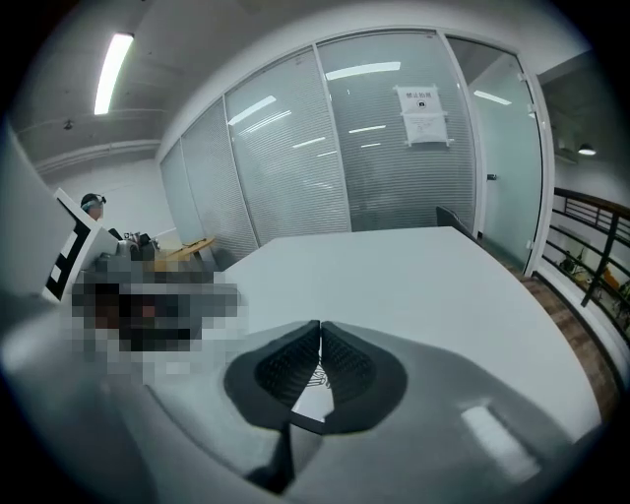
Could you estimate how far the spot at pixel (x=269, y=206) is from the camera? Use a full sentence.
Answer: From the lens, the spot at pixel (x=269, y=206) is about 151.7 centimeters away.
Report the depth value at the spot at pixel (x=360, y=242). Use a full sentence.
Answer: Looking through the camera, the spot at pixel (x=360, y=242) is about 62.5 centimeters away.
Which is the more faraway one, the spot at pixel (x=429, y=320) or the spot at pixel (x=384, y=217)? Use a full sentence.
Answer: Out of the spot at pixel (x=429, y=320) and the spot at pixel (x=384, y=217), the one further from the camera is the spot at pixel (x=384, y=217).
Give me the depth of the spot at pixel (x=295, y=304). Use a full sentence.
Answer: In this image, the depth of the spot at pixel (x=295, y=304) is roughly 35.3 centimeters.
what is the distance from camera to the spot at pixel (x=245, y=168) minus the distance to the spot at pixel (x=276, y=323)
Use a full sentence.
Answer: The front-to-back separation from the spot at pixel (x=276, y=323) back to the spot at pixel (x=245, y=168) is 111.9 centimeters.
